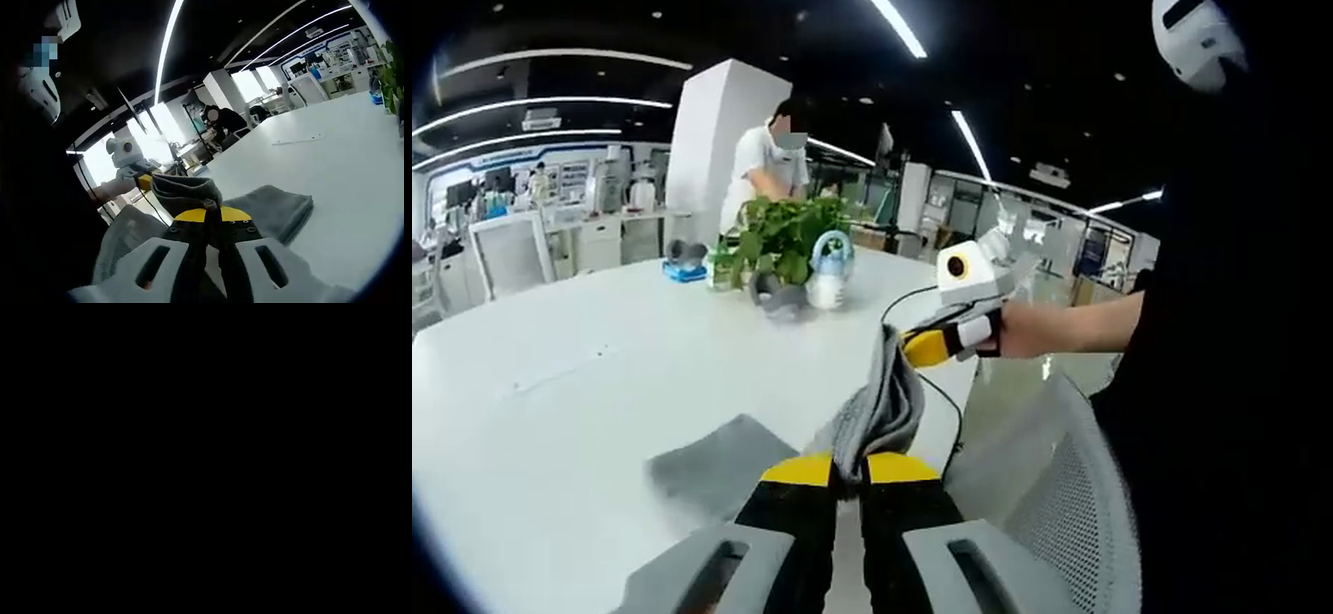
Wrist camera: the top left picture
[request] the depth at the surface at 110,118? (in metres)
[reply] 3.350 metres
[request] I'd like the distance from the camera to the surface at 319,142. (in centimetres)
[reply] 38.0 centimetres
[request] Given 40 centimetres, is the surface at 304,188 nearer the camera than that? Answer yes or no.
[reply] yes
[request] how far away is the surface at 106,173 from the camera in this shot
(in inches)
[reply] 142.8 inches
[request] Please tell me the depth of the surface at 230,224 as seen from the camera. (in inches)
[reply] 3.0 inches
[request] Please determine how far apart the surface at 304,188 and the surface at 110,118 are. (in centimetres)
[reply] 469.3 centimetres
